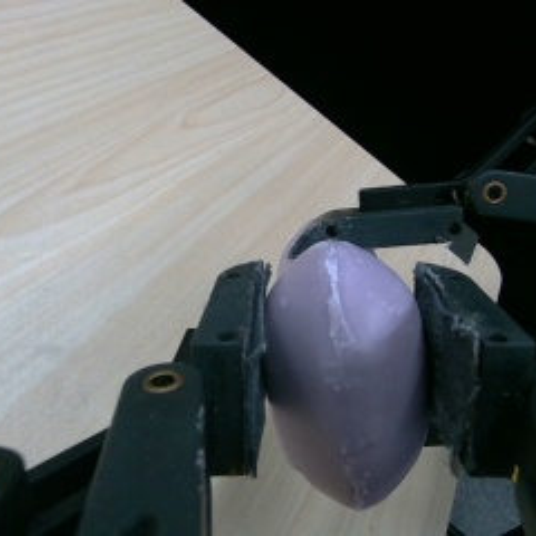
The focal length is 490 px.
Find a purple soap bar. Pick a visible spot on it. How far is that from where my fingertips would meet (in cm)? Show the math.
Where the fingertips would meet: at (343, 300), depth ≈ 11.4 cm
Purple soap bar: at (342, 380), depth ≈ 8.0 cm
Forward = object depth - fingertip depth = 8.0 - 11.4 = -3.4 cm
Right of the fingertips ≈ -0.3 cm
Down from the fingertips ≈ 1.1 cm
Total distance = √(forward² + right² + down²) = √((-3.4)² + (-0.3)² + 1.1²) = 3.6 cm
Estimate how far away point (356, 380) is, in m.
0.080
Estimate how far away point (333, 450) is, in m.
0.082
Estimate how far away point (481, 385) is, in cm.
7.4
